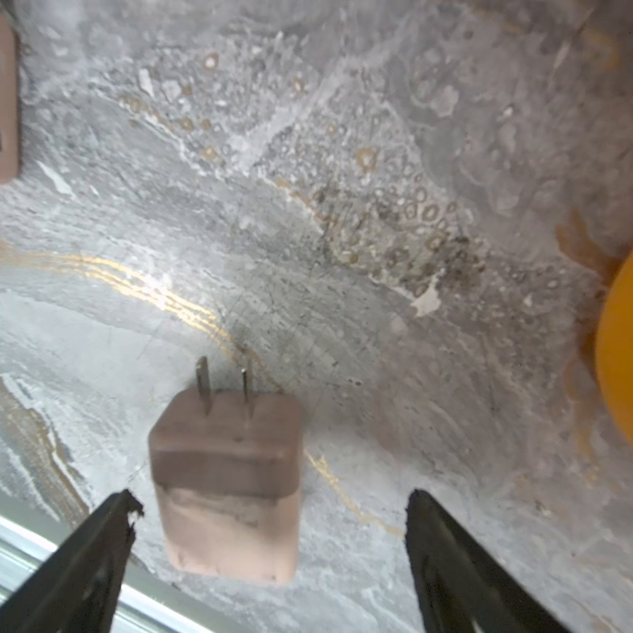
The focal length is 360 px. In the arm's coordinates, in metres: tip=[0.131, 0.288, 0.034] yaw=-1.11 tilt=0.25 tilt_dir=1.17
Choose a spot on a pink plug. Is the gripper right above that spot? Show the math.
Pink plug: at (229, 482)
Going straight down, the gripper lands at: (278, 515)
Error right in the image ≈ -0.013 m
Error up in the image ≈ 0.011 m
Image right, in the arm's axes = (cos(yaw), sin(yaw)) = (cos(-1.11), sin(-1.11)) = (0.445, -0.896)
Image up, in the arm's axes = (-sin(yaw), cos(yaw)) = (0.896, 0.445)
Move = error right * image right + error up * image up = -0.013 * (0.445, -0.896) + 0.011 * (0.896, 0.445) = (0.004, 0.017) m
Goal = tip + move = (0.131, 0.288) + (0.004, 0.017) = (0.135, 0.305) m
Length of the move = sqrt(0.004^2 + 0.017^2) = 0.017 m
Lined up (within 0.02 m)? 0.017 < 0.02, so yes
